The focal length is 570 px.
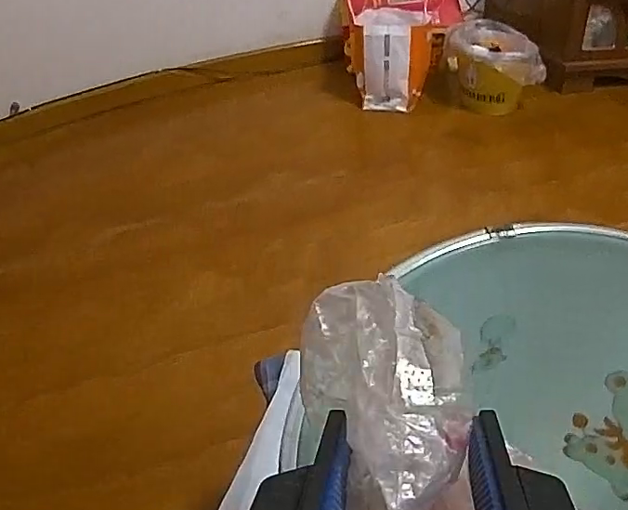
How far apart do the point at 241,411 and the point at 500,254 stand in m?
0.735

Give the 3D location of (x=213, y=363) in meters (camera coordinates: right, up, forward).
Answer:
(-0.178, -0.185, 0.974)

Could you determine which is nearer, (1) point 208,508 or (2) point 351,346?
(2) point 351,346

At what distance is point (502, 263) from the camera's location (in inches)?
9.49

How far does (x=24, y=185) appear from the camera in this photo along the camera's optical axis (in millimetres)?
1442

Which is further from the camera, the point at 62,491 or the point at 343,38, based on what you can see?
the point at 343,38

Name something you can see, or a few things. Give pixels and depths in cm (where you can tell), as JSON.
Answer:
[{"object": "crumpled clear plastic bag", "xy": [400, 393]}, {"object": "wooden floor", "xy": [224, 235], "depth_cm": 121.9}, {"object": "light blue basin", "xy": [595, 328], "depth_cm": 26.1}]

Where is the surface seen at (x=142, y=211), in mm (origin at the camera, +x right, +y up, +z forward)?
(-405, 104, 1308)

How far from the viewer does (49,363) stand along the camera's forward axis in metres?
0.992

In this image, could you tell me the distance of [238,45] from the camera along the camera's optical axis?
5.740ft

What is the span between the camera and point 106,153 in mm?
1515

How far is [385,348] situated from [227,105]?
1.631m

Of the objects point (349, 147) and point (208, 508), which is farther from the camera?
point (349, 147)

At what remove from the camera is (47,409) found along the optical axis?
91.7 cm

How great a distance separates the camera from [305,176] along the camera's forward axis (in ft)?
4.429

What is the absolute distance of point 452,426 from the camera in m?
0.102

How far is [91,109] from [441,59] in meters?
1.076

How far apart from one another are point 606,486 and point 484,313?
0.164 metres
